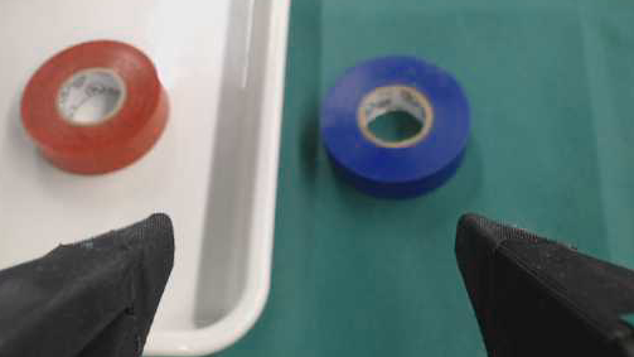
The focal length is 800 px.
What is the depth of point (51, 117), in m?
0.41
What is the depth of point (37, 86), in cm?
42.5
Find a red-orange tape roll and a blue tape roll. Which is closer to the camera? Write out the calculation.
Red-orange tape roll: pixel (95, 104), depth ≈ 43.6 cm
Blue tape roll: pixel (409, 169), depth ≈ 38.6 cm
Depths: 38.6 < 43.6
Closer: blue tape roll
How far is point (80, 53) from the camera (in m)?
0.43
